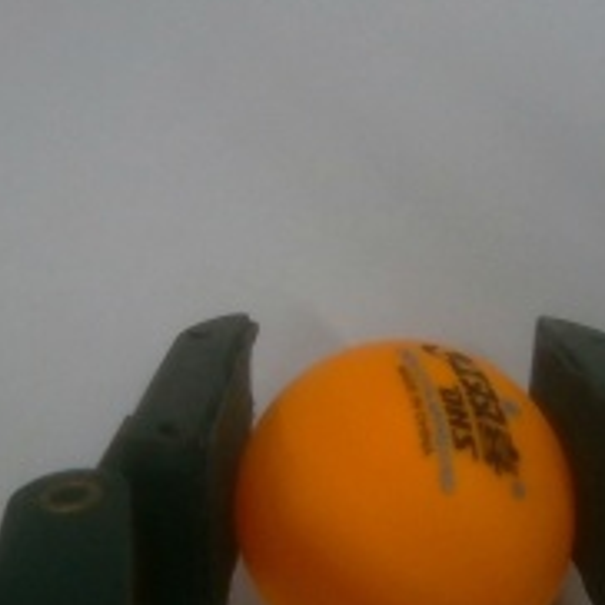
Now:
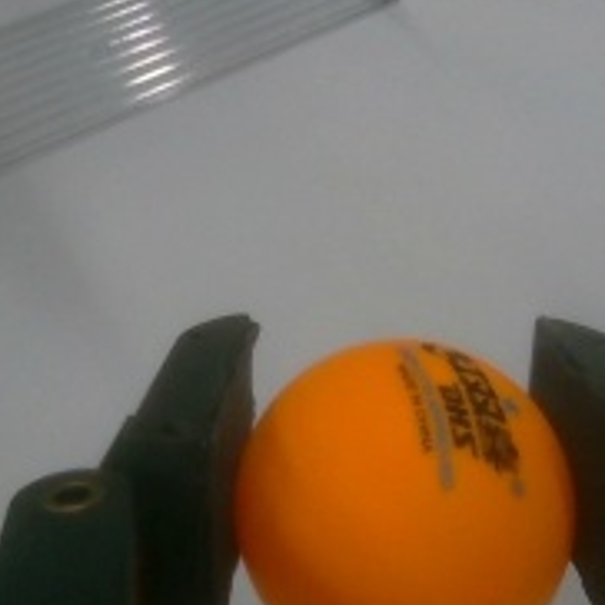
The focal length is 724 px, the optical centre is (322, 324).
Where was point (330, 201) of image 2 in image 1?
out of view
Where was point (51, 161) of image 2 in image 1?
out of view
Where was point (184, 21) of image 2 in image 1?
out of view
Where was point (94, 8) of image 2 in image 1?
out of view
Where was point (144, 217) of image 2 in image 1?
out of view
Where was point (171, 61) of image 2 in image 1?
out of view
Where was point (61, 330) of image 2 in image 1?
out of view
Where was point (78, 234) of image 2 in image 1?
out of view
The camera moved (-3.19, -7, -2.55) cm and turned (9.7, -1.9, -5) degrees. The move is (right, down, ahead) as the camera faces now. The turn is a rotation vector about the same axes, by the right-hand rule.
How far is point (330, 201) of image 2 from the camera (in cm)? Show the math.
In image 1: out of view, so can't triangulate
Estimated depth ~ 24.5 cm
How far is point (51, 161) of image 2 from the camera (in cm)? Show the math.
In image 1: out of view, so can't triangulate
Estimated depth ~ 26.4 cm
